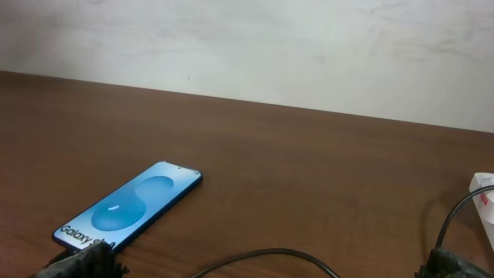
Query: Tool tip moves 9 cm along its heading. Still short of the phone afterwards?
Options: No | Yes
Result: Yes
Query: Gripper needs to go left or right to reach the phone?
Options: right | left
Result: left
